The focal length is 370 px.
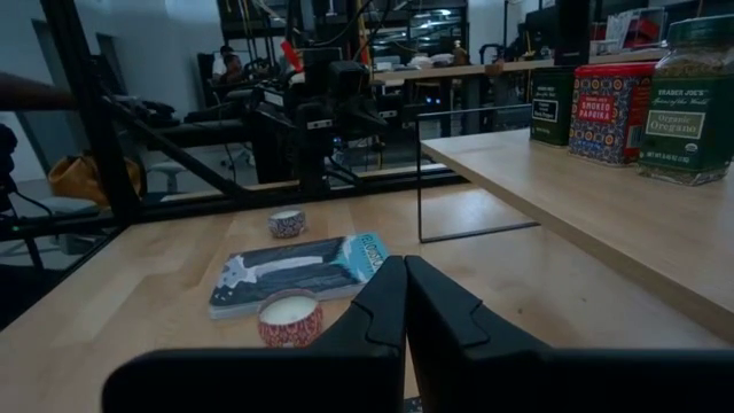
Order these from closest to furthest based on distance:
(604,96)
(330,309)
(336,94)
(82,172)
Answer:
(604,96), (330,309), (336,94), (82,172)

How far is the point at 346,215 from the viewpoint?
2.206 ft

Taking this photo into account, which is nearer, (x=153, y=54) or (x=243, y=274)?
(x=243, y=274)

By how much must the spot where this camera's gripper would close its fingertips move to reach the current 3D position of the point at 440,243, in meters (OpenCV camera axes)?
(0.090, 0.032, 0.425)

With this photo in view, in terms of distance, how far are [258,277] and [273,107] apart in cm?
44.5

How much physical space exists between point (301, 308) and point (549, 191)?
242 millimetres

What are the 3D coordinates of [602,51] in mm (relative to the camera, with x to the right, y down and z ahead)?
(1772, -1201, 2824)

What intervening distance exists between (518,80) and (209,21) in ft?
12.79

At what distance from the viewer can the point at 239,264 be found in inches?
19.83

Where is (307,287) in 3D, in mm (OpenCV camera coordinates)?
(-72, 91, 434)

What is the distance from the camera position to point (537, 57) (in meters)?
2.47

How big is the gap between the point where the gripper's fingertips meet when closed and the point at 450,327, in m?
0.04

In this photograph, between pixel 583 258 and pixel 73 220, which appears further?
pixel 73 220

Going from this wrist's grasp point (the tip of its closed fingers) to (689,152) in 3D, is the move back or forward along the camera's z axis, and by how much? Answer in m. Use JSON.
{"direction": "forward", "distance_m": 0.143}

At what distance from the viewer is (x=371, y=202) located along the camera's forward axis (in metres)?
0.72

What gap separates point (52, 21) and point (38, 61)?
13.232 ft

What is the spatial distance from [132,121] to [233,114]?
480 millimetres

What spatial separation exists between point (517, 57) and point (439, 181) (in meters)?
2.29

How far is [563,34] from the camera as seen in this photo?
1.60 meters

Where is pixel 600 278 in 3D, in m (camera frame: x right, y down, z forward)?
(0.262, 0.079, 0.422)

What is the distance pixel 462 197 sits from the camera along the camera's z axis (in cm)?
70.4

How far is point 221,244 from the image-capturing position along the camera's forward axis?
590 millimetres

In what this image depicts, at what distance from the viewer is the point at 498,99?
249.3cm

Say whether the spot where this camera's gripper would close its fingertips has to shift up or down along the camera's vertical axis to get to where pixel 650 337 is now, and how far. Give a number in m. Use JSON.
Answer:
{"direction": "down", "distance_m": 0.096}

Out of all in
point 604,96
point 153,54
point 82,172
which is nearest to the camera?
point 604,96

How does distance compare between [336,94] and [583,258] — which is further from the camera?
[336,94]

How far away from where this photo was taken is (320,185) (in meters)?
0.76
